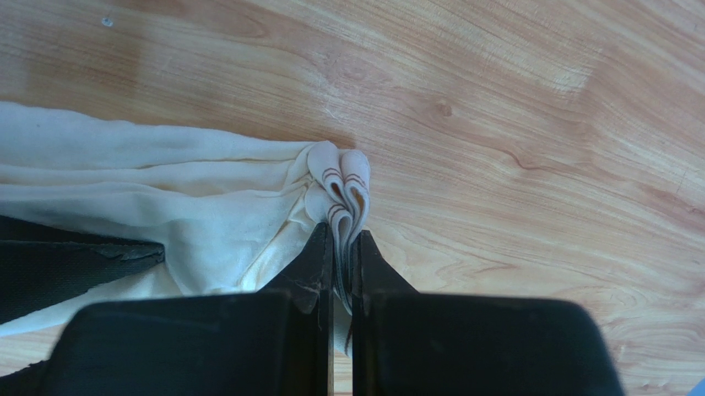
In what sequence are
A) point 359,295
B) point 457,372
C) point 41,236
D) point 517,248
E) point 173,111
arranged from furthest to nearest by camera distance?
point 517,248 → point 173,111 → point 41,236 → point 359,295 → point 457,372

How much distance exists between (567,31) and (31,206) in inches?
9.03

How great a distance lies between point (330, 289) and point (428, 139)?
0.338 feet

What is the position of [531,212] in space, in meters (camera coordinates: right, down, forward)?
(0.105, 0.009, 0.203)

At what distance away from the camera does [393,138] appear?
0.532 ft

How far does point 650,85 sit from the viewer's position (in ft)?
0.597

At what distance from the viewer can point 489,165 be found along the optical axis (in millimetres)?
181

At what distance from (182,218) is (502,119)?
15.2 cm

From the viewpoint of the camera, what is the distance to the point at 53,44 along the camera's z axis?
118 mm

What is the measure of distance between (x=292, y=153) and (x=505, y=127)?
10.4 centimetres

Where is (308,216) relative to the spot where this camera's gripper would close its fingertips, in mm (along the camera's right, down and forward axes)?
(-16, -8, 3)

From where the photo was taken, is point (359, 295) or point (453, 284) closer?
point (359, 295)

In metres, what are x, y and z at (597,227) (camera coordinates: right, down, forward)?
(0.158, 0.020, 0.222)

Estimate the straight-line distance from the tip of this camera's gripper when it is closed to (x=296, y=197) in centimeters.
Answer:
2.7

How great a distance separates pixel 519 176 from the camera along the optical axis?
0.621 ft

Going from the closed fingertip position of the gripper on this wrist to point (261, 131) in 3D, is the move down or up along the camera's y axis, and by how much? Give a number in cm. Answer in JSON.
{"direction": "up", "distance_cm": 4.4}

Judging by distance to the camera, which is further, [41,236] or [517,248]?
[517,248]

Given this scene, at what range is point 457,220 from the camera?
193 millimetres

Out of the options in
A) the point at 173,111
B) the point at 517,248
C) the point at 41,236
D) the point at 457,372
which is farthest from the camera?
the point at 517,248

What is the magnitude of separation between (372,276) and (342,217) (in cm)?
3.9

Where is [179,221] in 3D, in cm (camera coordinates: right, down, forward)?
(-6.9, 1.0, 14.4)

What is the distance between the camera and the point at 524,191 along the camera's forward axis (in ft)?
0.639

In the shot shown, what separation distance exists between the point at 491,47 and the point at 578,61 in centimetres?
4.8

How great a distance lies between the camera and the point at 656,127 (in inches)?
7.71

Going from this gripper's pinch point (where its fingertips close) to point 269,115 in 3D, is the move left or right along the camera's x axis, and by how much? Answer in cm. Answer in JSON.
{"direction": "left", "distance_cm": 3.2}

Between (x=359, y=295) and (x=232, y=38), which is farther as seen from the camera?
(x=232, y=38)

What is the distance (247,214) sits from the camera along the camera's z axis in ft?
0.486
